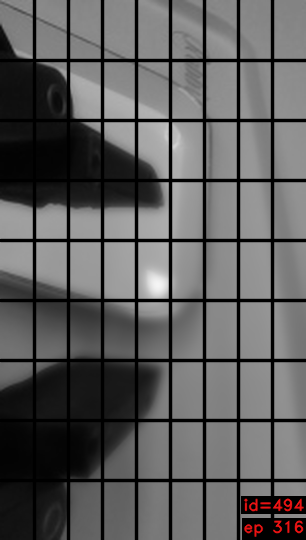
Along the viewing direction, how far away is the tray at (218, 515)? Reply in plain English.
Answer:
Depth: 14.2 centimetres.
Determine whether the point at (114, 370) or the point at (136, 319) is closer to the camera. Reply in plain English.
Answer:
Should be the point at (114, 370).
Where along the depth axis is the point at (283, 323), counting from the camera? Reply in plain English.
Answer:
The point at (283, 323) sits about 19.6 centimetres away.
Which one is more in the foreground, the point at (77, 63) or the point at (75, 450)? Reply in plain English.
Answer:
The point at (75, 450), it seems.
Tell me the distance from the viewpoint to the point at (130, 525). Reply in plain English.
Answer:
13.1 centimetres.
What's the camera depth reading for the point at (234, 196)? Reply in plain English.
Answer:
About 23.3 centimetres.
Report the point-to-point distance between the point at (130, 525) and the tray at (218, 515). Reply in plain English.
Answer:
Around 3.0 centimetres.
